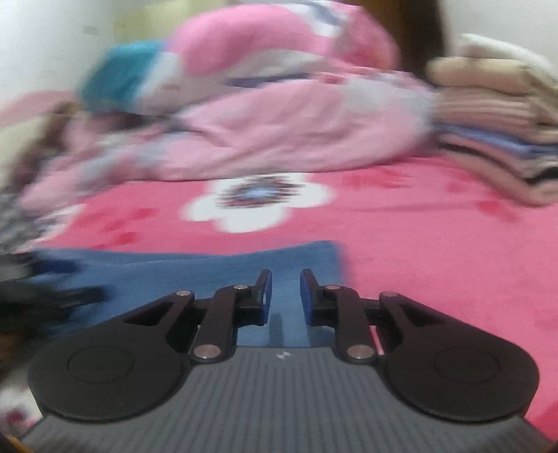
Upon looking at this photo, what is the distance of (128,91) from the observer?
2.182ft

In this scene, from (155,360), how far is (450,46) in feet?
7.010

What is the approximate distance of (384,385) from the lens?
0.043 metres

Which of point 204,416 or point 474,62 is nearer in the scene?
point 204,416

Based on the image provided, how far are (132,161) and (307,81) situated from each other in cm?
52.8

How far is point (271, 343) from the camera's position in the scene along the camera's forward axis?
155 millimetres

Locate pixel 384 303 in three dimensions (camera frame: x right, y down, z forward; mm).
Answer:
(34, 30, 81)

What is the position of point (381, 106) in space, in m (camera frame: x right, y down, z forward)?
(0.209, -0.232, 0.496)

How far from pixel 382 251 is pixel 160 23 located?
241.4 centimetres

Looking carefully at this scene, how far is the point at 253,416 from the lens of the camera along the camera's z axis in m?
0.037

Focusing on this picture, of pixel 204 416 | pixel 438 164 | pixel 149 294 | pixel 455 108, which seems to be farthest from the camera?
pixel 438 164

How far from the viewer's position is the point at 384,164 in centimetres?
47.1

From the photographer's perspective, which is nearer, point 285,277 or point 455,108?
point 285,277

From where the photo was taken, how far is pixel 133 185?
2.038 feet

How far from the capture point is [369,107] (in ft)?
1.630

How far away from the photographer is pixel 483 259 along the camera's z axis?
0.204m

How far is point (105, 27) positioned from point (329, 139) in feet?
7.946

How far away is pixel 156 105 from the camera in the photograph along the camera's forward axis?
66.9cm

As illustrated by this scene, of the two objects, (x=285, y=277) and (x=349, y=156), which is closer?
(x=285, y=277)

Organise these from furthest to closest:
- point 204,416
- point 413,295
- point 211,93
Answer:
point 211,93
point 413,295
point 204,416

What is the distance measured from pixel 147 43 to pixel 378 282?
3.128ft

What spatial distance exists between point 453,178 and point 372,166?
0.522 ft

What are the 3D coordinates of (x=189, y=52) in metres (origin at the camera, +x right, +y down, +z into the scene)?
(-0.259, -0.453, 0.589)
